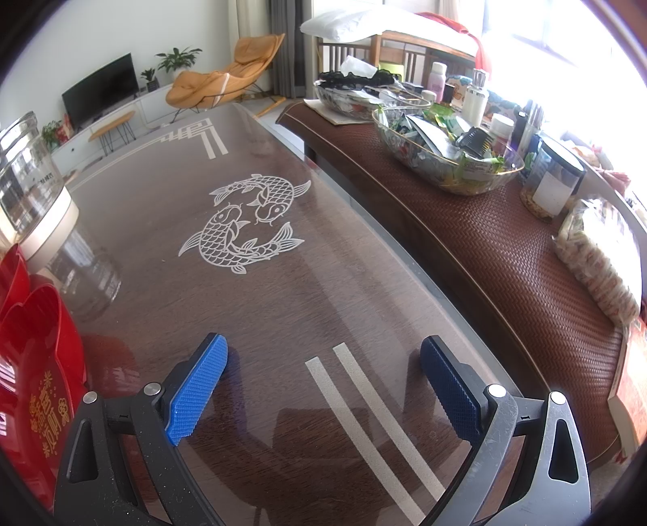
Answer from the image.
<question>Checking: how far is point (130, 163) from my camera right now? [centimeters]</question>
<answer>26cm</answer>
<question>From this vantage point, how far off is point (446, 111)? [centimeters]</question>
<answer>34cm</answer>
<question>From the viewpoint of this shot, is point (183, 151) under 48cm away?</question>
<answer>Yes</answer>
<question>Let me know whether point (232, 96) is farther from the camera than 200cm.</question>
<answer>No</answer>
